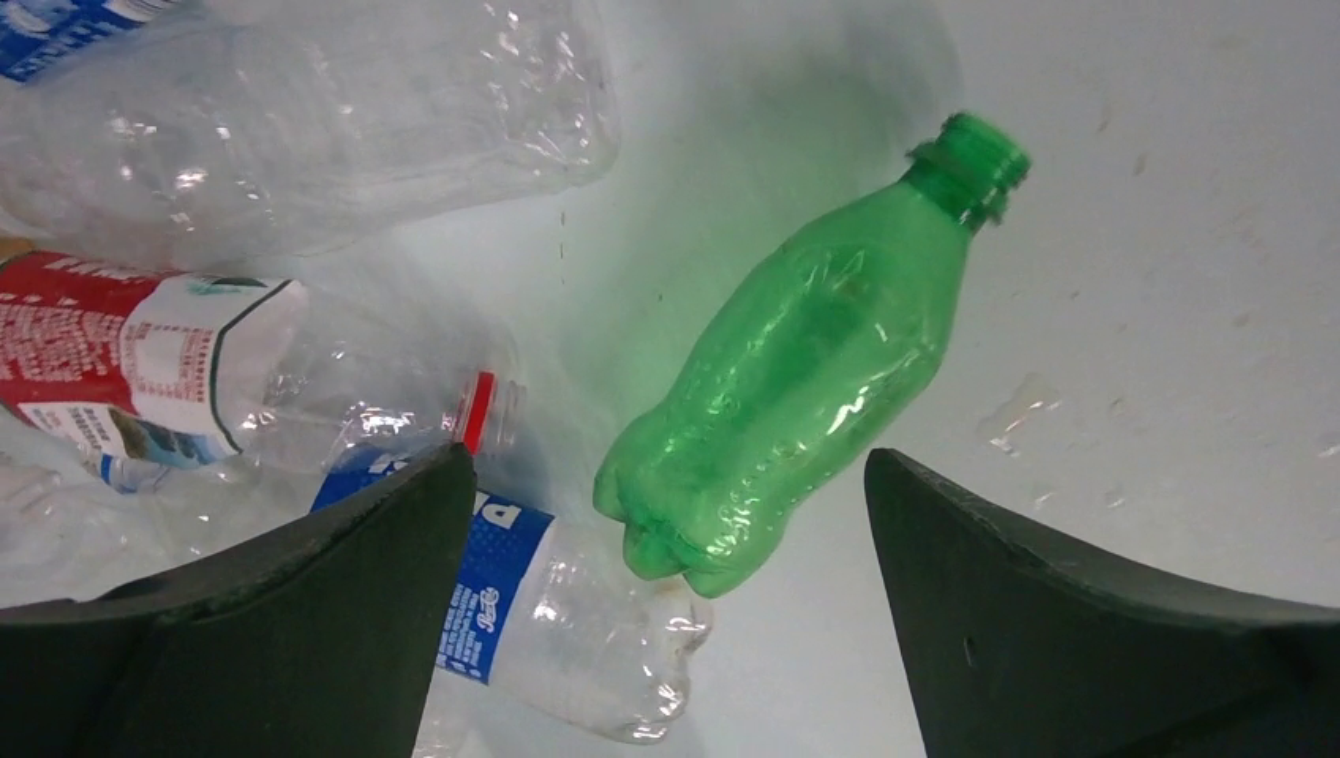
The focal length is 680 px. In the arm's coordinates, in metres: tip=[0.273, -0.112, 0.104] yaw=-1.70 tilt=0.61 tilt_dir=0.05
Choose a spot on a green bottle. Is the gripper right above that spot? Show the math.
Green bottle: at (816, 356)
Where the gripper would land: (686, 390)
Gap right in the image: about 0.036 m
Gap up in the image: about 0.013 m
Image right, in the arm's axes = (cos(yaw), sin(yaw)) = (cos(-1.70), sin(-1.70)) = (-0.129, -0.992)
Image up, in the arm's axes = (-sin(yaw), cos(yaw)) = (0.992, -0.129)
Move = gap right * image right + gap up * image up = 0.036 * (-0.129, -0.992) + 0.013 * (0.992, -0.129) = (0.008, -0.037) m
Target = tip + move = (0.273, -0.112) + (0.008, -0.037) = (0.281, -0.149) m
Distance to move = sqrt(0.008^2 + (-0.037)^2) = 0.038 m
Lined up (within 0.02 m)? 0.038 >= 0.02, so no
